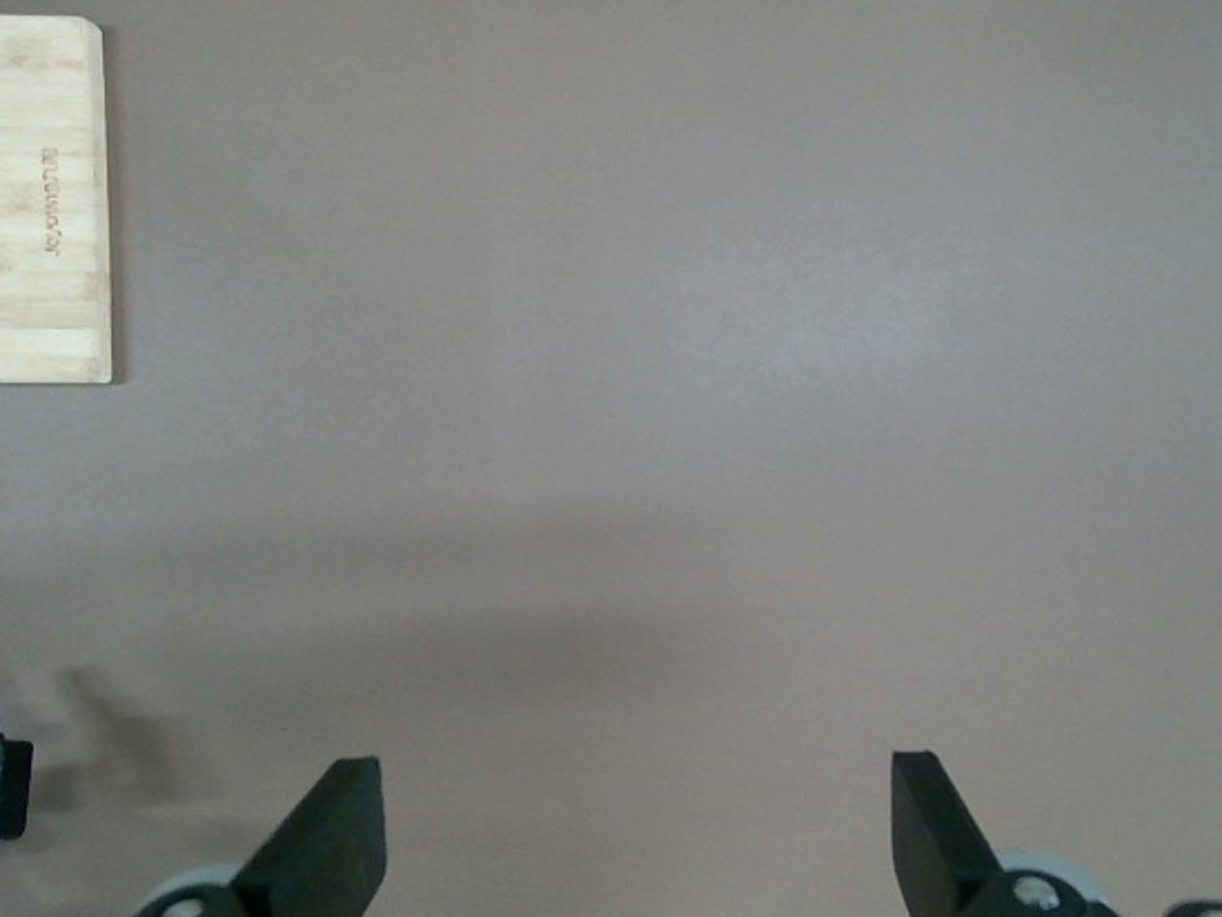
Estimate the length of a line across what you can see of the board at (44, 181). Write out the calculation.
Physical span ≈ 23.8 cm
Opposite edges: (44, 18), (44, 381)
Apparent span = 381 - 18 = 363 px
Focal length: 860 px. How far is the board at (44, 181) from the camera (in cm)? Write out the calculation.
Depth = focal length × physical span / apparent span = 860 × 23.8 / 363 = 56.4 cm
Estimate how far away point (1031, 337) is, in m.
0.59
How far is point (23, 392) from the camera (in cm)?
58.7
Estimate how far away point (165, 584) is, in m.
0.60
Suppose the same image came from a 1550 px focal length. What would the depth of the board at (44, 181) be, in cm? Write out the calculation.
Depth = focal length × physical span / apparent span = 1550 × 23.8 / 363 = 101.6 cm
